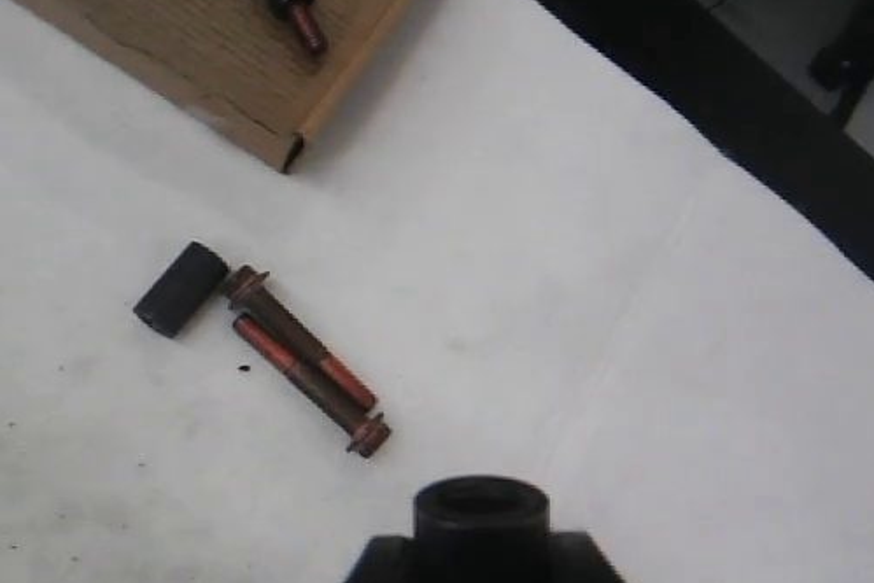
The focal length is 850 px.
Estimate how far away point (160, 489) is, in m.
0.317
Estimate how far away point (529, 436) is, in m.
0.369
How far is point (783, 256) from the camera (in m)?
0.427
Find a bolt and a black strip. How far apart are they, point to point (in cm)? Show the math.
Bolt: at (366, 431), depth ≈ 33.0 cm
Black strip: at (647, 25), depth ≈ 42.1 cm
Gap across the image ≈ 22.8 cm
Depth gap = 42.1 - 33.0 = 9.1 cm
Straight-line distance = √(gap across the image² + depth gap²) = √(22.8² + 9.1²) = 24.5 cm
